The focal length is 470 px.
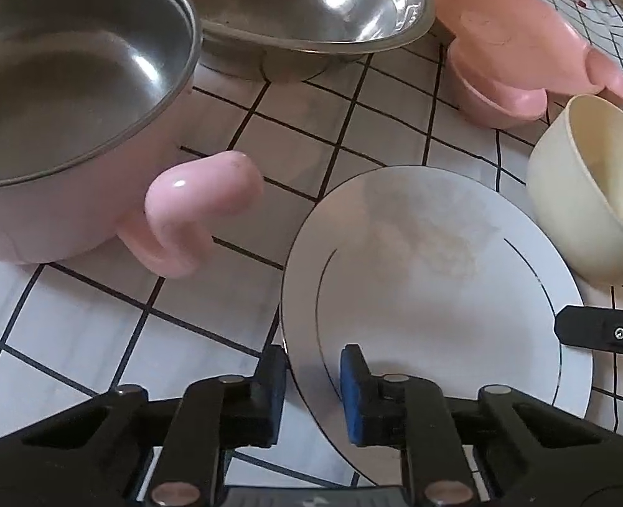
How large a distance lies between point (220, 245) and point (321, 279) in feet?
0.147

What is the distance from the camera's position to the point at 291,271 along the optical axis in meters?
0.185

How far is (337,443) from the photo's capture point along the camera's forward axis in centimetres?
15.4

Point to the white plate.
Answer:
(434,291)

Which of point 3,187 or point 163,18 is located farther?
point 163,18

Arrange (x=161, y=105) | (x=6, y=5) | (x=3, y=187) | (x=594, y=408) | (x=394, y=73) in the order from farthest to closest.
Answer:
(x=394, y=73)
(x=594, y=408)
(x=6, y=5)
(x=161, y=105)
(x=3, y=187)

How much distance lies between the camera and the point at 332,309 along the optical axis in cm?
18.9

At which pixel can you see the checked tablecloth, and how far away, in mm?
(6,328), 152 mm

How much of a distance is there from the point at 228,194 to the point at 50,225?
0.060m

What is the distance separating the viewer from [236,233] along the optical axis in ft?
0.657

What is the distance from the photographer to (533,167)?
24.6 centimetres

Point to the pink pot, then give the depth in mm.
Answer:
[31, 110], 173 mm

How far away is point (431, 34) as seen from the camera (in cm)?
32.3

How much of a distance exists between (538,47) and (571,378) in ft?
1.034

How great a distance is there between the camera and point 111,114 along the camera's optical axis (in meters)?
0.180

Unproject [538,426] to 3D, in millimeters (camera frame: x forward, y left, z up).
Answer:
(80, -45, -35)

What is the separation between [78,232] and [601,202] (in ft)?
0.746

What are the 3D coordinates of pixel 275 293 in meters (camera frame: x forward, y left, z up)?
(0.192, 0.015, -0.017)

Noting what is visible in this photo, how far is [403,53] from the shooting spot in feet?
0.982

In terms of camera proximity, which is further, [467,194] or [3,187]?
[467,194]
